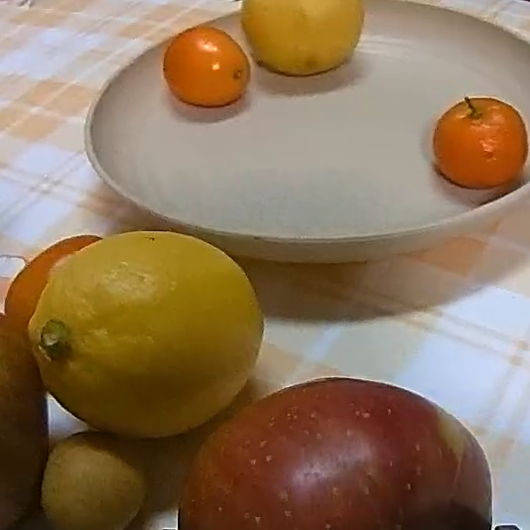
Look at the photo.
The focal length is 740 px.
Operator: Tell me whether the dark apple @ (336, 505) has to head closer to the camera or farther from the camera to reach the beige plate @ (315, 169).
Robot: Farther.
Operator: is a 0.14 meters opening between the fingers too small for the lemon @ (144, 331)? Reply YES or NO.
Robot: NO.
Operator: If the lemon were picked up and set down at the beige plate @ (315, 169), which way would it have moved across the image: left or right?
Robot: Right.
